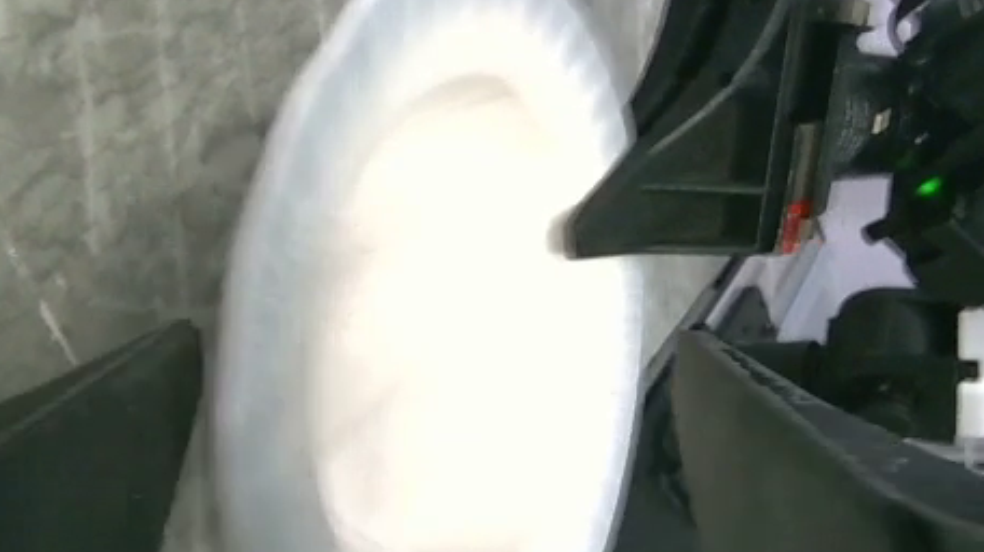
What distance lies between the white plate at (426, 389) and the tips of the gripper, in centimeters? Digits only.
Answer:
9.0
